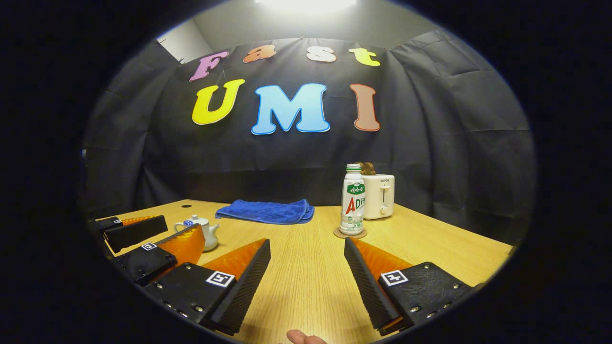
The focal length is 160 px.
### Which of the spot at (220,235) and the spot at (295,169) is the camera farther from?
spot at (295,169)

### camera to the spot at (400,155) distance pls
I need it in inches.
27.1

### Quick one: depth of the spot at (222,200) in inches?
27.2

